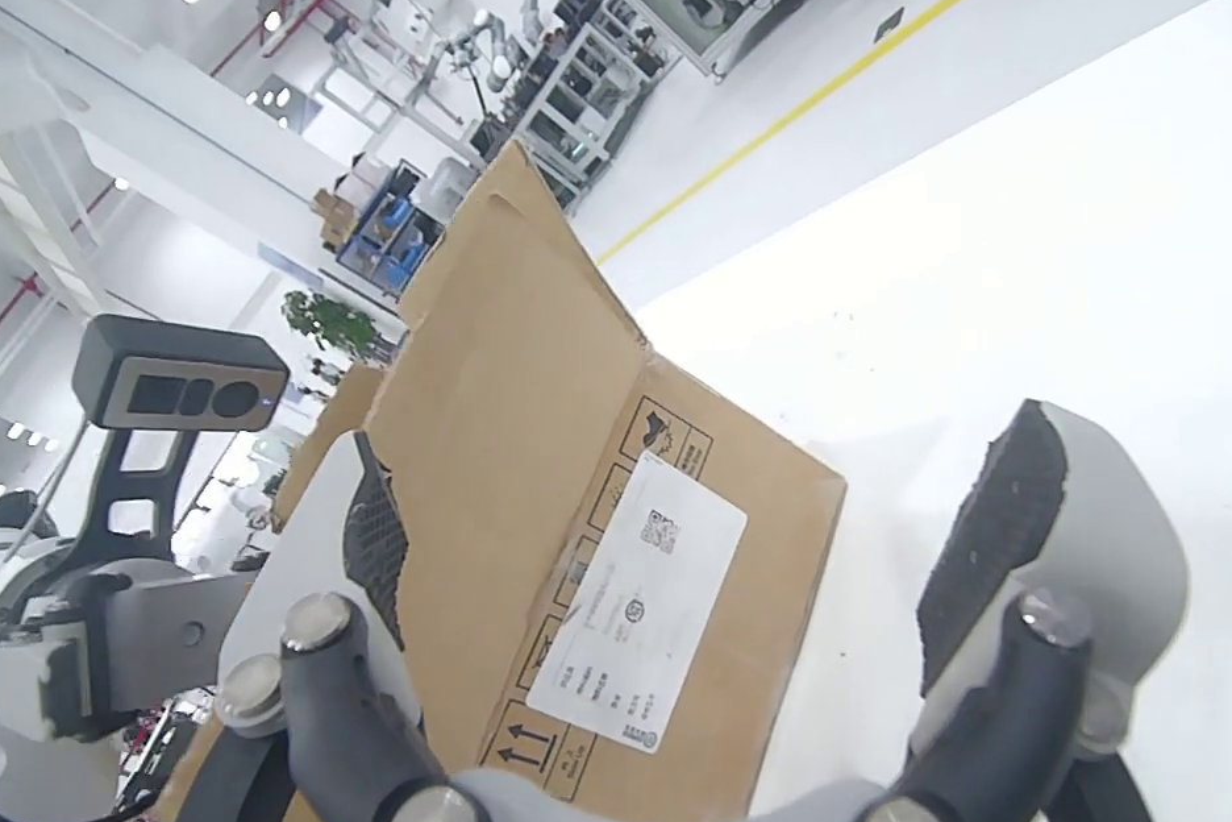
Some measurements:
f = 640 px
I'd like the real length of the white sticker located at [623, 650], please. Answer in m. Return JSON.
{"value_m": 0.129}
